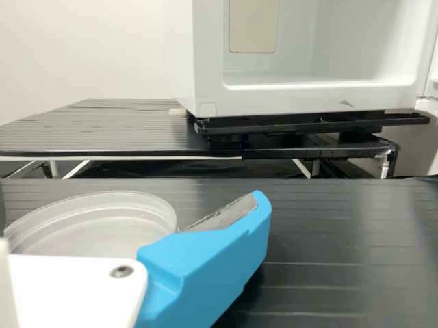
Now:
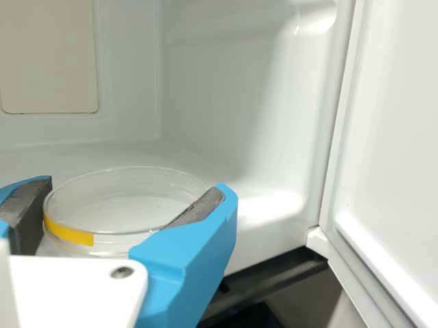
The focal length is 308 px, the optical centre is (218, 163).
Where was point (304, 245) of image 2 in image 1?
[413, 108]
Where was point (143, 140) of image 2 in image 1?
[300, 72]
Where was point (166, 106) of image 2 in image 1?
[320, 47]
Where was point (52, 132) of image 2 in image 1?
[248, 65]
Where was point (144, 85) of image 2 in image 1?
[305, 33]
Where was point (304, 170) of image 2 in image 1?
[417, 61]
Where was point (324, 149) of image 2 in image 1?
[430, 47]
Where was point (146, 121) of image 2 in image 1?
[304, 58]
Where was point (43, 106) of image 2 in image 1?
[246, 47]
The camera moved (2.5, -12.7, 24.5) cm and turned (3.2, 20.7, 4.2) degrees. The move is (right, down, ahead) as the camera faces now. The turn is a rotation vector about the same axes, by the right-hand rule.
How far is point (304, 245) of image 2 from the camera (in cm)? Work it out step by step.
Same point in image 1: (413, 108)
Lens distortion: small
Without the rotation = (413, 108) rotated by (-3.2, -20.7, -4.2) degrees = (277, 124)
Shift in y = 124 − 245 = -121 px
Pixels from centre = 124 − 163 = -39 px
Depth = (focal length × move down − pixels from centre × move ahead) / shift = (308 × (-12.7) − (-39) × 24.5) / (-121) = (-3911.6 − (-955.5)) / (-121) = -2956.1 / (-121) = 24.4 cm
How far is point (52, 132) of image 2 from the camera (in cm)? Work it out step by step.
Same point in image 1: (248, 65)
Lens distortion: small
Without the rotation = (248, 65) rotated by (-3.2, -20.7, -4.2) degrees = (128, 83)
Shift in x = 128 − 52 = 76 px
Pixels from centre = 128 − 218 = -90 px
Depth = (focal length × move right − pixels from centre × move ahead) / shift = (308 × 2.5 − (-90) × 24.5) / 76 = (770 − (-2205)) / 76 = 2975 / 76 = 39.1 cm
